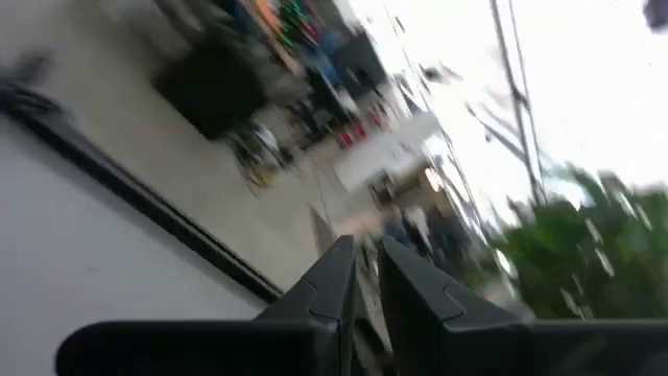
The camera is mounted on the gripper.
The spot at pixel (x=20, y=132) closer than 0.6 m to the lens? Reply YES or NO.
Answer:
YES.
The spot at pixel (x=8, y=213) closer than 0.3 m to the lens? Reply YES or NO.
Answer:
YES.
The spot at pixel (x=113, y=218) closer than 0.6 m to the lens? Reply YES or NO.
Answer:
YES.
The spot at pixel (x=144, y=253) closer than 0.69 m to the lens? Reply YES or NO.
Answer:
YES.
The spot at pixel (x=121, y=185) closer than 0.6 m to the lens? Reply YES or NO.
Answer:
YES.
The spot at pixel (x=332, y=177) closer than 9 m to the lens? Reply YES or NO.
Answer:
YES.
